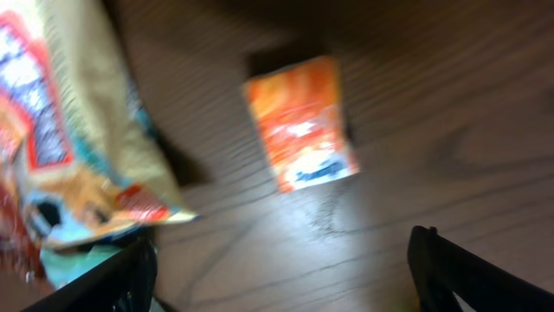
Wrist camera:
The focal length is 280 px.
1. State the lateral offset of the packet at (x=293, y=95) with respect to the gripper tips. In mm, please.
right by 10mm
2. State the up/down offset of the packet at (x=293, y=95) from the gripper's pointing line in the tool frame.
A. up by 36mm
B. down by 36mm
A
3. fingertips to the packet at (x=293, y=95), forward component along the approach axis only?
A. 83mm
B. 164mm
A
